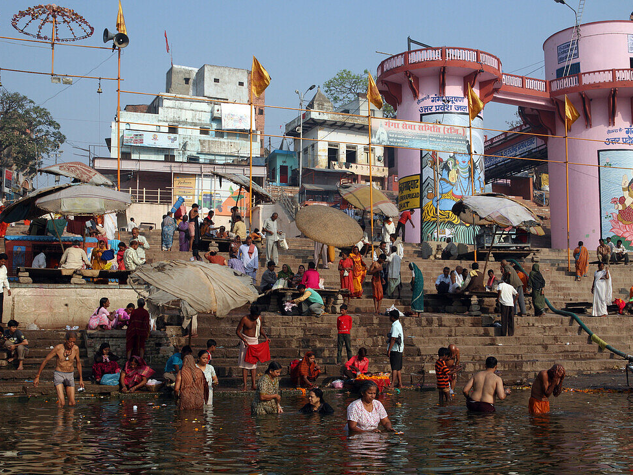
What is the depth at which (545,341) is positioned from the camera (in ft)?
47.8

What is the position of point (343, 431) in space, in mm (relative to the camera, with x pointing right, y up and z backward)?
(323, -2297, -8129)

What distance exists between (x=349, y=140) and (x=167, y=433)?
125 ft

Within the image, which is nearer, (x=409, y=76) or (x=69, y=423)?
(x=69, y=423)

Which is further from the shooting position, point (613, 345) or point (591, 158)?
point (591, 158)

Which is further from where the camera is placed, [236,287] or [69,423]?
[236,287]

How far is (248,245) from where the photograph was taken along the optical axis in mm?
15917

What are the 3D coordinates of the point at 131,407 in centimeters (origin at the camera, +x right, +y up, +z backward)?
(-262, -240, -975)

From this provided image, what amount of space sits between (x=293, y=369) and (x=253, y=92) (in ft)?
35.1

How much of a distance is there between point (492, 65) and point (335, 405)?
21.9m

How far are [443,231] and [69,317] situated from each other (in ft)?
54.8

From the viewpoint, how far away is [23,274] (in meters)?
13.7

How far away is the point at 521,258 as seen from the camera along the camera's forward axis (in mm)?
20344

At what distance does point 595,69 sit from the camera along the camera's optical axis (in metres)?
30.6

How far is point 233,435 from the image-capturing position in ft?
25.9

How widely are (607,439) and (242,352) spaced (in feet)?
19.2

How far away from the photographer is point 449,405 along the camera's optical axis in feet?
33.5

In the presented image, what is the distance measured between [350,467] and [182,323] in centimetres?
690

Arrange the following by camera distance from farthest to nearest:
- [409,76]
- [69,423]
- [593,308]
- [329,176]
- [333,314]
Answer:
[329,176], [409,76], [593,308], [333,314], [69,423]

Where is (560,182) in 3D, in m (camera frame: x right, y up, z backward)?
(10.91, 2.47, -30.55)

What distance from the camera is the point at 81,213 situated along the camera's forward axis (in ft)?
47.6

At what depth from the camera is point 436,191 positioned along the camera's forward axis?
27.2m

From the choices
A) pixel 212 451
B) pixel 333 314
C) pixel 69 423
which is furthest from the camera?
pixel 333 314
